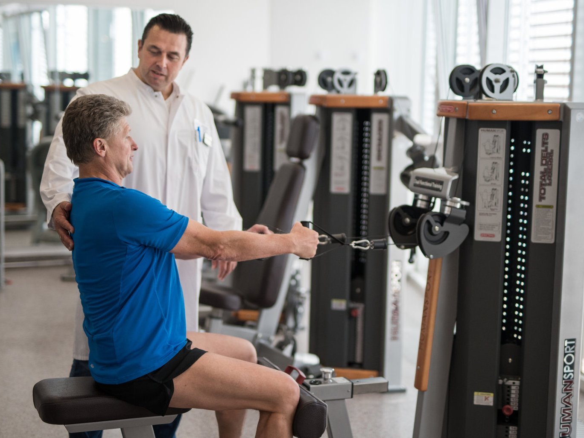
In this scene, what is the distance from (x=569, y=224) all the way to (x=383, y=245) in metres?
0.60

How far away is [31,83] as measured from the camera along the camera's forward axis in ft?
23.0

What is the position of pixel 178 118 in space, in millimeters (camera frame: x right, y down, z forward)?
(-428, -381, 2712)

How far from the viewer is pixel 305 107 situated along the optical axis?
4.42 meters

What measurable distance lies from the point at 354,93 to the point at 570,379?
195cm

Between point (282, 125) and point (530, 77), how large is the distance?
1.53 m

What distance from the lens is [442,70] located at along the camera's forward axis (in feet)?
16.7

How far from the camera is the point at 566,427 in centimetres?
241

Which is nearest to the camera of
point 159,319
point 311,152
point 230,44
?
point 159,319

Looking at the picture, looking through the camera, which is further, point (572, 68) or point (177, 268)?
point (572, 68)

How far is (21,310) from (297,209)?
2.55 meters

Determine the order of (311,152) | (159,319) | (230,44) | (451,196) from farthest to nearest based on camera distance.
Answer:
(230,44)
(311,152)
(451,196)
(159,319)

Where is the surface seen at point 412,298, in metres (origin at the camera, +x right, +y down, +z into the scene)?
(0.98, 0.65, 5.86)

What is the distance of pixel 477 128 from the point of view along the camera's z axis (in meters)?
2.39

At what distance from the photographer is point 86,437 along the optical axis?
253cm

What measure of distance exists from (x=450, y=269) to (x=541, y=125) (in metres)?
0.57

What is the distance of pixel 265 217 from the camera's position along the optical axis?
12.2 ft

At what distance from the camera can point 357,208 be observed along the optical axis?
3760 millimetres

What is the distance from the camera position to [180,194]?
2.75 meters

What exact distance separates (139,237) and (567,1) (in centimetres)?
299

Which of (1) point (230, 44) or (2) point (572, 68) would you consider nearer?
(2) point (572, 68)

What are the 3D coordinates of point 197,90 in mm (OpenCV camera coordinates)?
(-991, -1350, 7567)

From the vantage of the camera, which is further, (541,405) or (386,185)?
(386,185)
